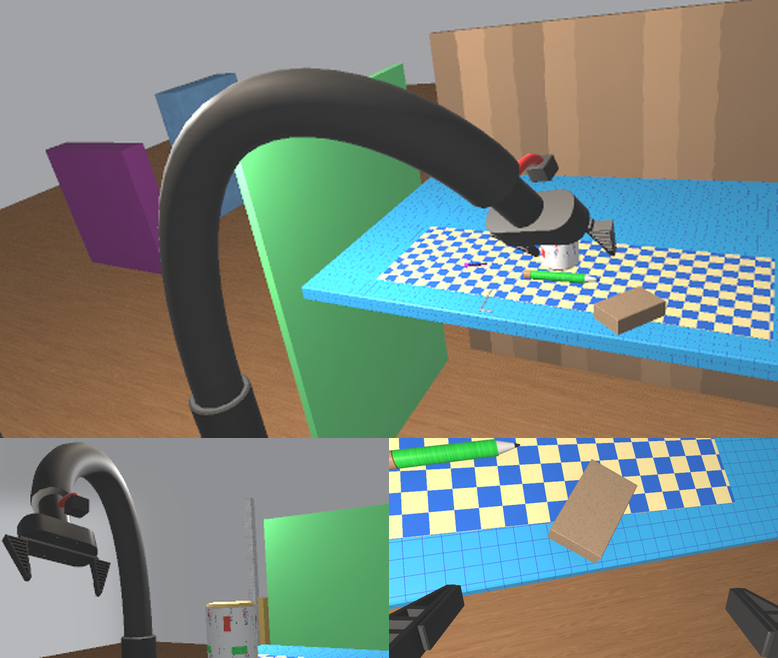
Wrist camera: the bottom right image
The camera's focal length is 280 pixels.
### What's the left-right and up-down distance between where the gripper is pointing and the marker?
137mm left and 45mm up

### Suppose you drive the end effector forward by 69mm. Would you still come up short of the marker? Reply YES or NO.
YES

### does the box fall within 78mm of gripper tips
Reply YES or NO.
NO

